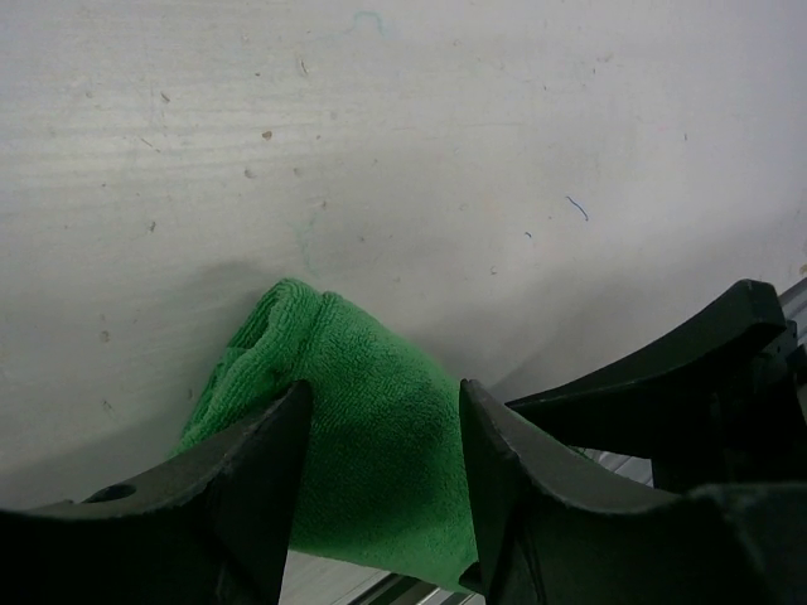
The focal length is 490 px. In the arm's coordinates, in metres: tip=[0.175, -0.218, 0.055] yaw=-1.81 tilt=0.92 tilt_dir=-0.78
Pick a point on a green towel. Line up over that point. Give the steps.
Green towel: at (382, 503)
Where the gripper would land: (371, 382)
Error right in the picture ≈ 0.001 m
Error up in the picture ≈ -0.039 m
Picture right, in the arm's axes = (cos(yaw), sin(yaw)) = (cos(-1.81), sin(-1.81)) = (-0.237, -0.972)
Picture up, in the arm's axes = (-sin(yaw), cos(yaw)) = (0.972, -0.237)
Move = error right * picture right + error up * picture up = 0.001 * (-0.237, -0.972) + (-0.039) * (0.972, -0.237) = (-0.038, 0.008) m
Goal = tip + move = (0.175, -0.218) + (-0.038, 0.008) = (0.137, -0.210) m
Length of the move = sqrt((-0.038)^2 + 0.008^2) = 0.039 m
Already lined up (within 0.02 m)? 0.039 >= 0.02, so no
